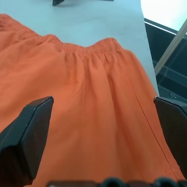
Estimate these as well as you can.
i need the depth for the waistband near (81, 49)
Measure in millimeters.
256 millimeters.
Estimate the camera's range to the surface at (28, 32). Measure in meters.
0.247 meters.
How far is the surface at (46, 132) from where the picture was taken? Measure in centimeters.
9.0 centimeters.
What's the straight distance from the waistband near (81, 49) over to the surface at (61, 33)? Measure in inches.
3.0 inches.
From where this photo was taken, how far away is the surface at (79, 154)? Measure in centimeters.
14.1 centimeters.
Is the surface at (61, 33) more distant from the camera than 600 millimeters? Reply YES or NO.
NO.
